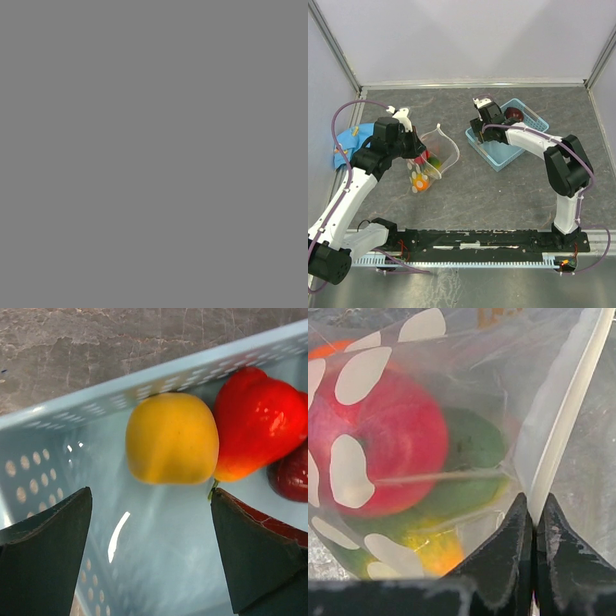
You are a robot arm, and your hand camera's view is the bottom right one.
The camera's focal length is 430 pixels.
viewer distance to point 321,559: 33.1 cm
measured distance point 581,482 to point 321,559: 21.3 cm
more distant: point 517,518 or point 569,509: point 569,509
point 581,482 distance from viewpoint: 36.5 cm
